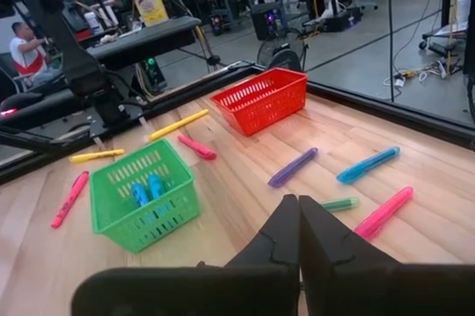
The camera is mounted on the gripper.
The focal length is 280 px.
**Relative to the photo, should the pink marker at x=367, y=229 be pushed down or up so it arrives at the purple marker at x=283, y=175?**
Up

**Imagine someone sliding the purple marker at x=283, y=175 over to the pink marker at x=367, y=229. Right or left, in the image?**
Right

